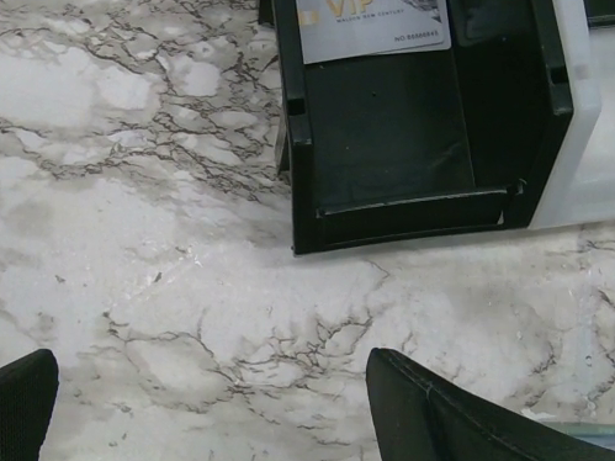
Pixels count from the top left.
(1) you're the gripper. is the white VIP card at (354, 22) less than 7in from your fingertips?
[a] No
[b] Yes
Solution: a
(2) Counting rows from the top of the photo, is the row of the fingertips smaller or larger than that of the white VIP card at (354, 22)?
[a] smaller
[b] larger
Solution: b
